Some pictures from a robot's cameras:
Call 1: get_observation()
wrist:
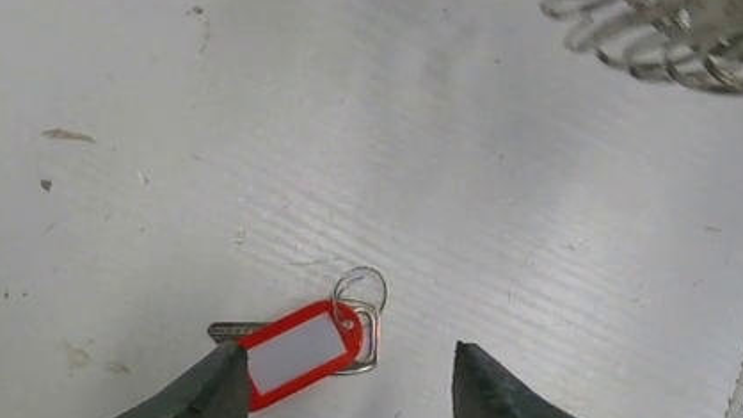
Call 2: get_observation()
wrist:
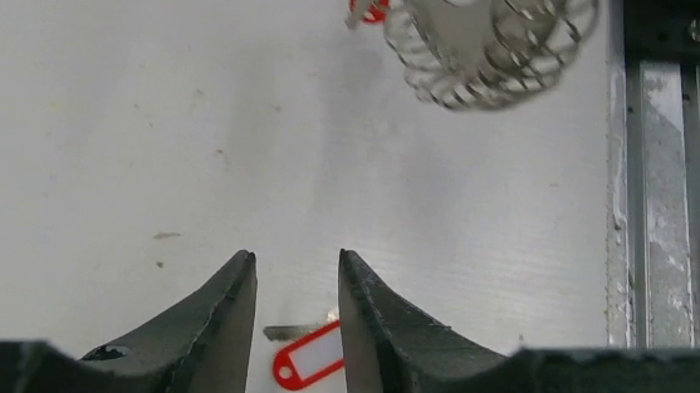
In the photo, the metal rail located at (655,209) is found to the right of the gripper.
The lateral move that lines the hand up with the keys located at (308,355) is 5 millimeters to the right.
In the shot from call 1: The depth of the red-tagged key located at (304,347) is 216 millimeters.
